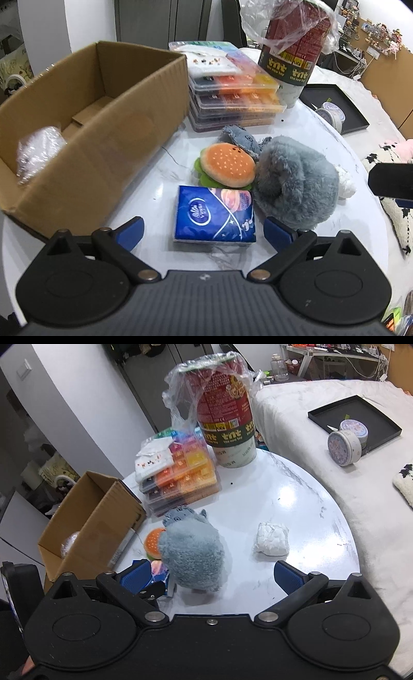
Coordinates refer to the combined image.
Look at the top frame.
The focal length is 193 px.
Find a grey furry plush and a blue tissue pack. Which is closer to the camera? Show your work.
Grey furry plush: at (297, 178), depth ~ 13.9 cm
Blue tissue pack: at (216, 214), depth ~ 16.4 cm
Comparison: 13.9 < 16.4
Closer: grey furry plush
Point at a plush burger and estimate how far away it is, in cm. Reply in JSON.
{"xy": [227, 165], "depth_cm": 18.6}
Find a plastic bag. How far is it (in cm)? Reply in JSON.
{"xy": [260, 19], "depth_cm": 20.4}
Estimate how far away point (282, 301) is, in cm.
4.5
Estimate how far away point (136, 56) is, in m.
0.19
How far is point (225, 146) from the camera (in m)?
0.20
